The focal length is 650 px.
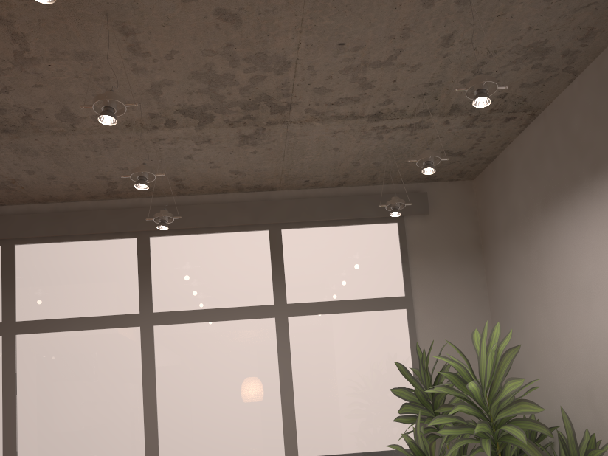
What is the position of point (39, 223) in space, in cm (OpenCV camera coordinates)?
(-201, -3, 492)

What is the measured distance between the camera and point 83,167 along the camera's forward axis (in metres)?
4.36

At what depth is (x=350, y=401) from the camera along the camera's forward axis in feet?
15.8

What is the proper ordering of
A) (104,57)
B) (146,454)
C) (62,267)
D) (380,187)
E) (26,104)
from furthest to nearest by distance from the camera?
(380,187), (62,267), (146,454), (26,104), (104,57)

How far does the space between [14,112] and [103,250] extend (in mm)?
1624

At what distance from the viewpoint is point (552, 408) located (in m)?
4.08

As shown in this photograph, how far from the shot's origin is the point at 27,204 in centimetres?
499

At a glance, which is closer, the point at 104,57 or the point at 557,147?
the point at 104,57

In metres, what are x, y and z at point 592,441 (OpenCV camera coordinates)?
(1.38, 1.02, 3.07)

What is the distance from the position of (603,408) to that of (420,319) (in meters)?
1.71

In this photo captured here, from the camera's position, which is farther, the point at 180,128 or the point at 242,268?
the point at 242,268

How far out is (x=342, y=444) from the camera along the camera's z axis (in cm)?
471

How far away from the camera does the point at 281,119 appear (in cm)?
392

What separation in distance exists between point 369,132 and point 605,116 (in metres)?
1.36

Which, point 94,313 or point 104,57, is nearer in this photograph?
point 104,57

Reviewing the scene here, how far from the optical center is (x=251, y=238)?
5.07 metres

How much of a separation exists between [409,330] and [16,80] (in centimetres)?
319

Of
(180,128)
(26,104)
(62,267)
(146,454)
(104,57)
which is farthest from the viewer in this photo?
(62,267)

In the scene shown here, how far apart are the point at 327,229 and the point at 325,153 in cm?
82

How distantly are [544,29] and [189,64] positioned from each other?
1685mm

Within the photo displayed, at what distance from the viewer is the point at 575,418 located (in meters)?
3.79

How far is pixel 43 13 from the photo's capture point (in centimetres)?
273

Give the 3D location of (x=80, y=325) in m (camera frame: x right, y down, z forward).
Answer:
(-1.67, 0.72, 4.79)
